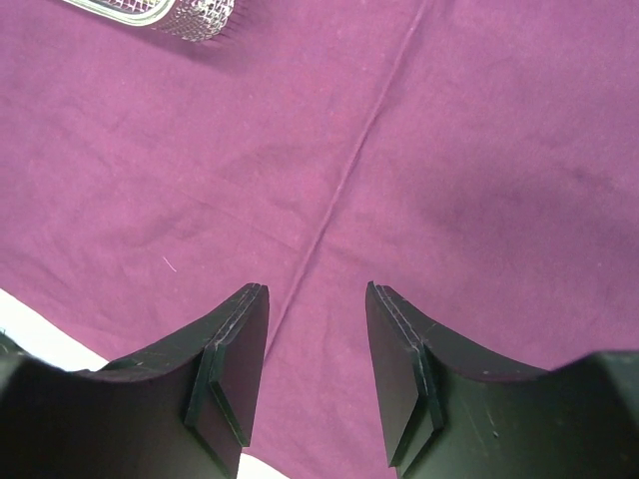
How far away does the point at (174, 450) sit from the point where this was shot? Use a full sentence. Relative to the camera, the point at (174, 450) sits at a depth of 6.2 centimeters.
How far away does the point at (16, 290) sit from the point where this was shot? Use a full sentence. Relative to the camera, the point at (16, 290) sits at a depth of 36.7 centimeters.
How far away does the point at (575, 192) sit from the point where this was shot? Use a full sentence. Relative to the camera, the point at (575, 192) sits at a depth of 21.4 centimeters.
